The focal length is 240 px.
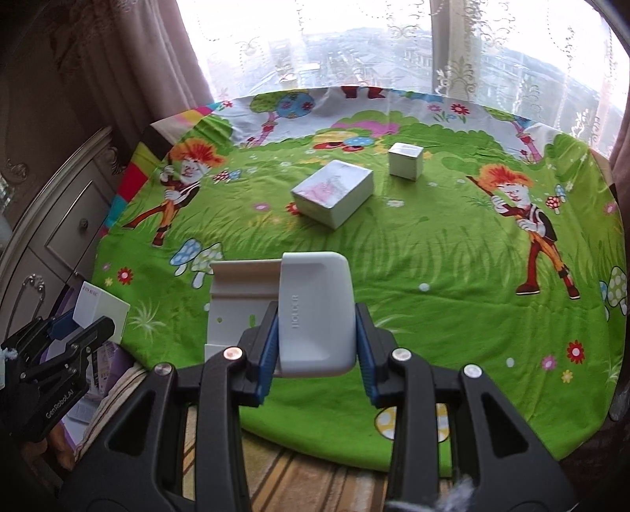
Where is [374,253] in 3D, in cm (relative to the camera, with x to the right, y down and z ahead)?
(6.0, 0.9, 25.6)

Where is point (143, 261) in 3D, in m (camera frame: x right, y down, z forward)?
(-0.271, 0.025, 0.303)

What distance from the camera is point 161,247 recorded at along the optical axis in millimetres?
322

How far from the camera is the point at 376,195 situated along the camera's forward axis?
1.031ft

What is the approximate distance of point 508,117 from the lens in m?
0.371

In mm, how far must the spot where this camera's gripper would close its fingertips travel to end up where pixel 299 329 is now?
29

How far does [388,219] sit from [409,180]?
0.087 m

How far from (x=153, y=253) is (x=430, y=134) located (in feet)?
1.757

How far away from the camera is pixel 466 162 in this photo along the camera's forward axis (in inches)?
13.48

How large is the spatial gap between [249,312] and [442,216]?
25.3cm

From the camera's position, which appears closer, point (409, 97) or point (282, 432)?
point (282, 432)

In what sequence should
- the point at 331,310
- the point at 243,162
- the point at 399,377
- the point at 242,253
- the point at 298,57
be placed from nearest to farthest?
the point at 399,377 → the point at 331,310 → the point at 242,253 → the point at 243,162 → the point at 298,57

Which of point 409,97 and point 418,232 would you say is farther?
point 409,97

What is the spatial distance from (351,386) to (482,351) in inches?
4.88

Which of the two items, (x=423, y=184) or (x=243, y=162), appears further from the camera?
(x=243, y=162)

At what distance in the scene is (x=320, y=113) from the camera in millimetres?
510

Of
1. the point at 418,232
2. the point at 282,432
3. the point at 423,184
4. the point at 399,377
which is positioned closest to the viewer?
the point at 399,377

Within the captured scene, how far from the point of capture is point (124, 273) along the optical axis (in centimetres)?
28.2

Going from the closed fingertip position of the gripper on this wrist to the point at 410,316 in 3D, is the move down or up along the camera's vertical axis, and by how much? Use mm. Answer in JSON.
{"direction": "down", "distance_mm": 29}

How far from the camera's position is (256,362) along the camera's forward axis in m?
0.074

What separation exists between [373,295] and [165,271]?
10.63 inches

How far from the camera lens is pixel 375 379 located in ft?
0.228

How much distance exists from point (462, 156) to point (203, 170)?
503 mm

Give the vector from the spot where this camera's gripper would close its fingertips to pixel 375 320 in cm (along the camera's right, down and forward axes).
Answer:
(5.1, 3.2, 8.1)

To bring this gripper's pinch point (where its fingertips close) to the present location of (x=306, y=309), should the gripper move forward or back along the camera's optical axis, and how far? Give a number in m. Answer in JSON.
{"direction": "back", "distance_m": 0.024}

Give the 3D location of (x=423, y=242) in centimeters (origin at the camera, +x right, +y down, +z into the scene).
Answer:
(11.7, -0.4, 25.4)

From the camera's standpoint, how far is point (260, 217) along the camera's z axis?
32.3 centimetres
